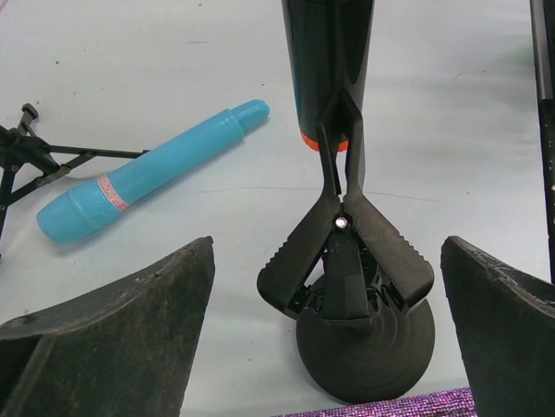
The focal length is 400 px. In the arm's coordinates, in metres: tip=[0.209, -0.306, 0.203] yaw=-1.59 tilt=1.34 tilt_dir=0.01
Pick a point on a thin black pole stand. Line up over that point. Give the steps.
Thin black pole stand: at (17, 149)
Where the gripper would land: (327, 246)
Gap right in the image ≈ -0.302 m
Gap up in the image ≈ 0.147 m
Image right, in the arm's axes = (cos(yaw), sin(yaw)) = (cos(-1.59), sin(-1.59)) = (-0.019, -1.000)
Image up, in the arm's axes = (-sin(yaw), cos(yaw)) = (1.000, -0.019)
Move = gap right × image right + gap up × image up = -0.302 × (-0.019, -1.000) + 0.147 × (1.000, -0.019) = (0.153, 0.299) m
New position = tip + move = (0.209, -0.306) + (0.153, 0.299) = (0.362, -0.007) m
Length of the move = √(0.153² + 0.299²) = 0.336 m
Already lined up (within 0.02 m)? 0.336 ≥ 0.02, so no
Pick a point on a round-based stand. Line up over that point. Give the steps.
Round-based stand: at (367, 363)
Where the gripper would land: (327, 246)
Gap right in the image ≈ 0.006 m
Gap up in the image ≈ -0.030 m
Image right, in the arm's axes = (cos(yaw), sin(yaw)) = (cos(-1.59), sin(-1.59)) = (-0.019, -1.000)
Image up, in the arm's axes = (-sin(yaw), cos(yaw)) = (1.000, -0.019)
Move = gap right × image right + gap up × image up = 0.006 × (-0.019, -1.000) + (-0.030) × (1.000, -0.019) = (-0.030, -0.005) m
New position = tip + move = (0.209, -0.306) + (-0.030, -0.005) = (0.179, -0.311) m
Length of the move = √((-0.030)² + (-0.005)²) = 0.030 m
Already lined up (within 0.02 m)? 0.030 ≥ 0.02, so no
